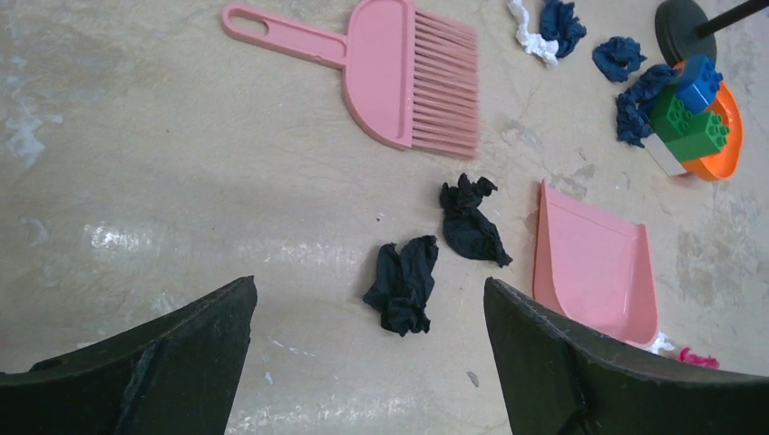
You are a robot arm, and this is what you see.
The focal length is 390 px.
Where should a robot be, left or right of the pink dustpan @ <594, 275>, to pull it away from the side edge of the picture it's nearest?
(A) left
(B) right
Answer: A
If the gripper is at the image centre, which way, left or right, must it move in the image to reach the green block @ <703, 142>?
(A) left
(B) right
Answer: B
